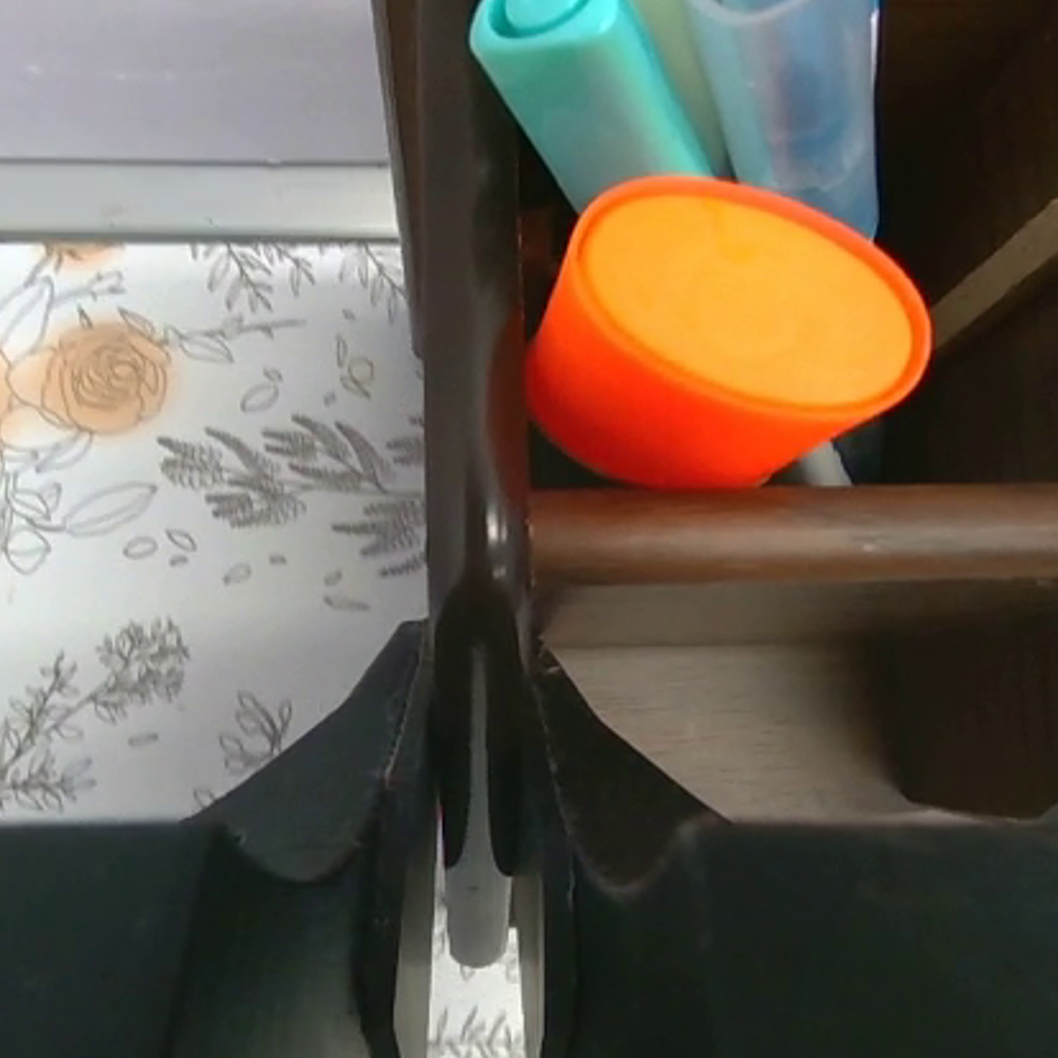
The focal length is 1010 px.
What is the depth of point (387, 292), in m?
0.23
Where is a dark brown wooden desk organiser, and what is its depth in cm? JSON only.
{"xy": [1036, 627], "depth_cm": 14.2}
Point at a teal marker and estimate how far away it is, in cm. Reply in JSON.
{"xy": [560, 39], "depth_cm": 11.1}
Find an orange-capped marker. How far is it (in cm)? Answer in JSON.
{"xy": [724, 330], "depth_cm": 10.7}
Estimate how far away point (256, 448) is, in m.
0.22
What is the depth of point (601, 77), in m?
0.11
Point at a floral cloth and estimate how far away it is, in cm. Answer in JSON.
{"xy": [42, 509], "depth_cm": 21.4}
